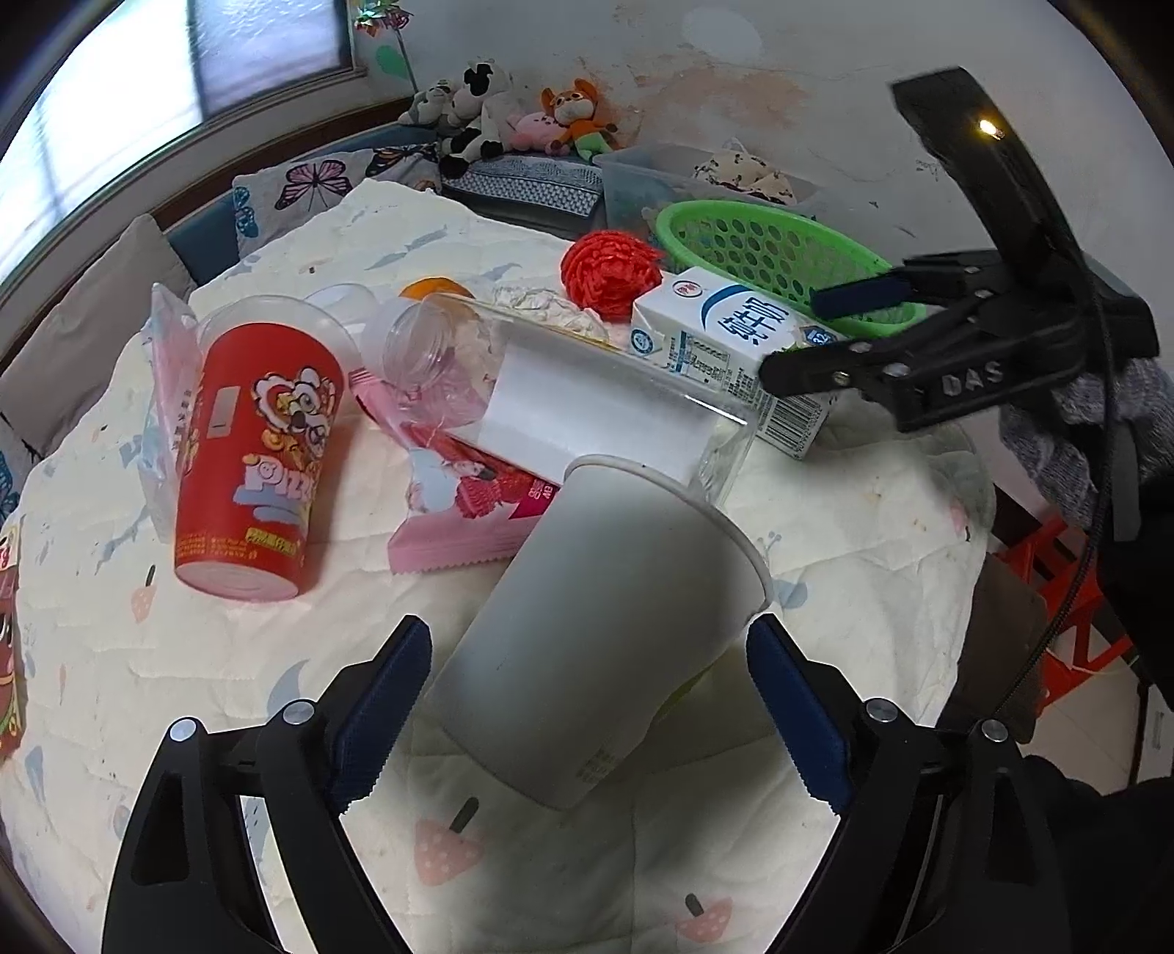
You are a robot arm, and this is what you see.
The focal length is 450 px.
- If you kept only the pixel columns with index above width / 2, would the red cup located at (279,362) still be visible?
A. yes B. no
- B
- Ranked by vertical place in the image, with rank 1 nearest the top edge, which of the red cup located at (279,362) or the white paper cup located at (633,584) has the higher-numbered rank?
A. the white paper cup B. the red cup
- A
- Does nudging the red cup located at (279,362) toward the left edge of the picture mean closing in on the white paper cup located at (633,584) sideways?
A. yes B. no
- B
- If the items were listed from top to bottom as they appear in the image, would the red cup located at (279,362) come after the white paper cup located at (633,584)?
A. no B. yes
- A
